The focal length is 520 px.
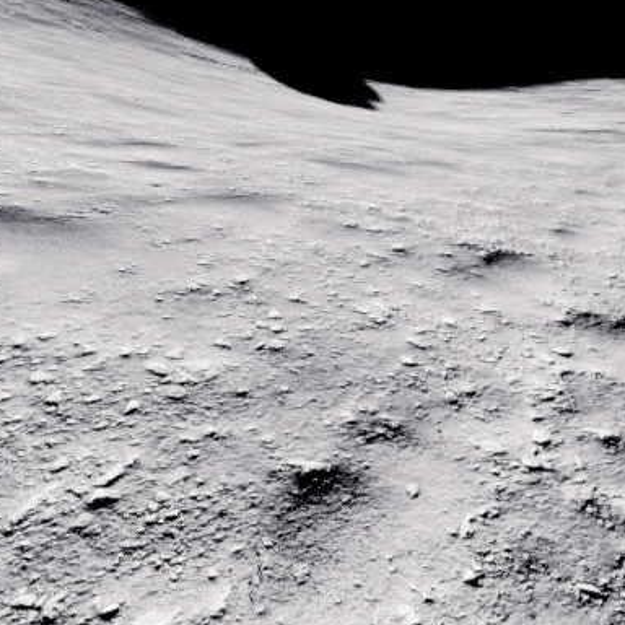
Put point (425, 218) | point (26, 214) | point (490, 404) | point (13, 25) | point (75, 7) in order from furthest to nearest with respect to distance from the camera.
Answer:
point (75, 7) → point (13, 25) → point (425, 218) → point (26, 214) → point (490, 404)

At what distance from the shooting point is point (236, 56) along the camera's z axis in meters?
23.6

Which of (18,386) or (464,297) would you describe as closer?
(18,386)

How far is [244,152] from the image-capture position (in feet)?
21.0

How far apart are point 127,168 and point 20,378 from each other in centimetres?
314

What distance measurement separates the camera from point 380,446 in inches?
80.4

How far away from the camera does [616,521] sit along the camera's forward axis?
177 cm

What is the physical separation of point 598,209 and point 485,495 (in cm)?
556

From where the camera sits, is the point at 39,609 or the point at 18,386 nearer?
the point at 39,609

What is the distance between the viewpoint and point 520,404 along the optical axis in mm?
2341

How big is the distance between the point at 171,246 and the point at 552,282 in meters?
2.67

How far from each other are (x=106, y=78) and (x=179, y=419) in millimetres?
11104

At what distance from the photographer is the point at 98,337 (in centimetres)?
246

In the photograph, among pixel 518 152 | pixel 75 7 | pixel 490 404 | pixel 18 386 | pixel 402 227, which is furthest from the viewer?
pixel 75 7

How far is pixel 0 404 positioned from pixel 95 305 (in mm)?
740

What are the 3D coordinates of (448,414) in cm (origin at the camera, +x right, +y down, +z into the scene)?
(61, 44, 225)

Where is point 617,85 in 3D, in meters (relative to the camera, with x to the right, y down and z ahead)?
(18.66, -13.91, 29.11)

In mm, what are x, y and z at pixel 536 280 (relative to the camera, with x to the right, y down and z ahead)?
(1668, -239, 3672)

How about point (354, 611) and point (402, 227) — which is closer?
point (354, 611)

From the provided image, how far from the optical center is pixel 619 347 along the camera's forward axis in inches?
114

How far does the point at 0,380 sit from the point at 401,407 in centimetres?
157

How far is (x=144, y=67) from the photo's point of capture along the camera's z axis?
14.5 meters

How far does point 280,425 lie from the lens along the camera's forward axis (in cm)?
209
